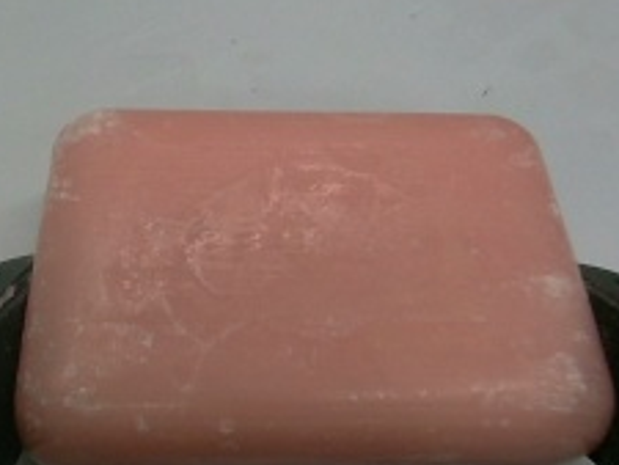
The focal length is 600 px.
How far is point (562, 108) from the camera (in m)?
0.132
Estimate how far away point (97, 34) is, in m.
0.137
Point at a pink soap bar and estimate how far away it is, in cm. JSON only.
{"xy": [312, 304], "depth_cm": 7.2}
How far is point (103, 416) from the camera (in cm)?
6.6
